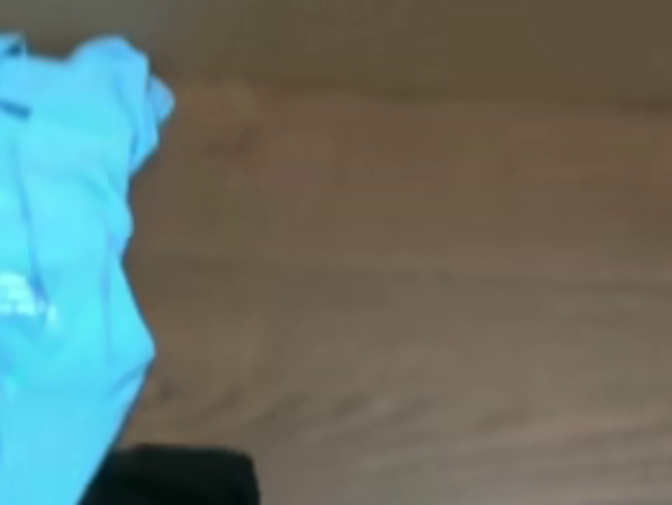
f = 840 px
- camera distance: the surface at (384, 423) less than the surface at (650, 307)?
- Yes
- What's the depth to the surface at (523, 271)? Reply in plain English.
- Roughly 48.7 cm from the viewpoint.
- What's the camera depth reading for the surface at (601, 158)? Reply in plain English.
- 55.8 cm.
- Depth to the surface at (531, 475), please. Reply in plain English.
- Its depth is about 40.0 cm.
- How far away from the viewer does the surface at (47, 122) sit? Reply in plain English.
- It's roughly 51.7 cm from the lens.
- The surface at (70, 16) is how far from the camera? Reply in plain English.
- Estimated at 54.8 cm.
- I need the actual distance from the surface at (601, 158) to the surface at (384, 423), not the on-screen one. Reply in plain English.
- Best guess: 25.3 cm.
